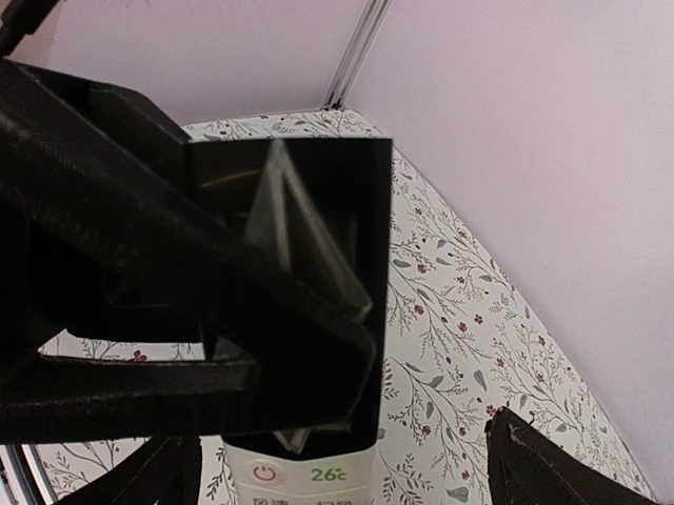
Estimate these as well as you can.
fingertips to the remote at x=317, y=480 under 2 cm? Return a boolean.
false
